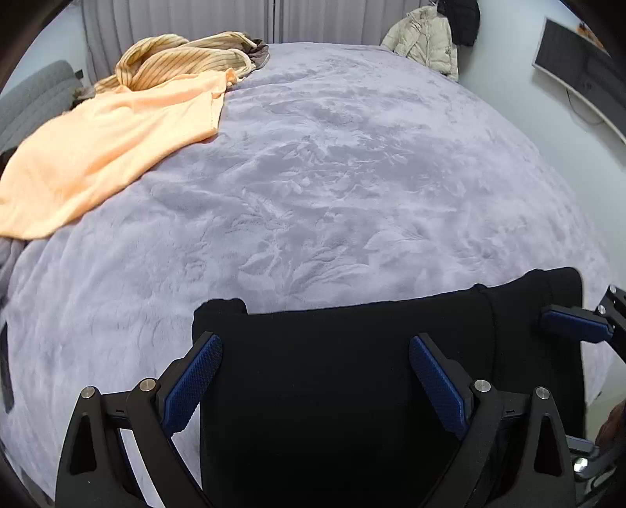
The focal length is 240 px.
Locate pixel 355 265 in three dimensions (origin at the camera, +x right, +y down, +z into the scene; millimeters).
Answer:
(36, -1, 209)

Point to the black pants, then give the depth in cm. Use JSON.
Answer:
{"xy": [344, 371], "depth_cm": 11.1}

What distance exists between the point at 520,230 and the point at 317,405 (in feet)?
1.073

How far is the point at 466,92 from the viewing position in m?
0.608

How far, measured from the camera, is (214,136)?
0.307 meters

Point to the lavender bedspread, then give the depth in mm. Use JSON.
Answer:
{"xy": [333, 176], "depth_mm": 273}

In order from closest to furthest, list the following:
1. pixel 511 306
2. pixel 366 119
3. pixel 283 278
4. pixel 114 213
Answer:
1. pixel 511 306
2. pixel 283 278
3. pixel 114 213
4. pixel 366 119

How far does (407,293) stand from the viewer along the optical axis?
0.194m

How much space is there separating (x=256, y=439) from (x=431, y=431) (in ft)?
0.288

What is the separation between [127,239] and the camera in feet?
0.718

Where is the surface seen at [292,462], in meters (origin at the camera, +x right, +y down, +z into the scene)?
(-0.011, 0.095, 0.088)

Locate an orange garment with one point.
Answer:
[102, 145]

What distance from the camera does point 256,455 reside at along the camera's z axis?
0.089 m

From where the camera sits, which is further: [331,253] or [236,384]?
[331,253]

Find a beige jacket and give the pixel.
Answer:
(427, 39)

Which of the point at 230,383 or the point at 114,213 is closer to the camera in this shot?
the point at 230,383

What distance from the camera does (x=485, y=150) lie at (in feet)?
1.126

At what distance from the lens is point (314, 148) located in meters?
0.301

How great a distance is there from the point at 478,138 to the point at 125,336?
0.642 metres

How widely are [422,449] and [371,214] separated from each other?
0.213 meters

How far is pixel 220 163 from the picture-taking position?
0.280 metres
